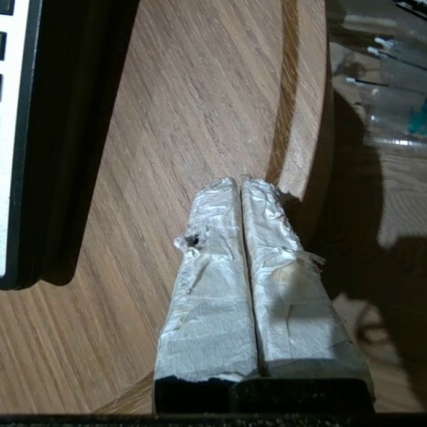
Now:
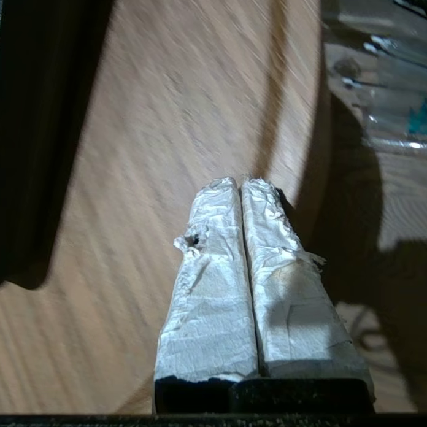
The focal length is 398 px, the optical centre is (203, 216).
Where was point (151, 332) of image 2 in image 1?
hidden
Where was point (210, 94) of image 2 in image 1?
[230, 101]
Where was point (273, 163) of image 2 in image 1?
[285, 163]
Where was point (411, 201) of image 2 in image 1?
[411, 197]
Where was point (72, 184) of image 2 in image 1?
[106, 179]
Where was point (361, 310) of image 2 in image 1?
[364, 305]
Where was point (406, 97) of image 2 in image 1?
[407, 97]
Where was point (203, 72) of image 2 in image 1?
[224, 82]
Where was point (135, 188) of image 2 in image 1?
[163, 183]
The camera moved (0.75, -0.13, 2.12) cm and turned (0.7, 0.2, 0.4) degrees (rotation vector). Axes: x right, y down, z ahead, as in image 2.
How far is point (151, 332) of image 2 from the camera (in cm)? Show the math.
In image 1: hidden, so can't triangulate
Depth by eye ≈ 14.5 cm
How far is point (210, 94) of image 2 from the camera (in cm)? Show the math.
In image 1: (230, 101)
Lens distortion: small
Corrected for the turn = (230, 101) rotated by (-0.7, -0.2, -0.4) degrees = (228, 106)
Shift in x = 228 − 210 = 18 px
Pixels from centre = 228 − 203 = 25 px
Depth = (focal length × move right − pixels from centre × move ahead) ÷ shift = (398 × 0.75 − 25 × 2.12) ÷ 18 = (298.5 − 53) ÷ 18 = 245.5 ÷ 18 = 13.6 cm
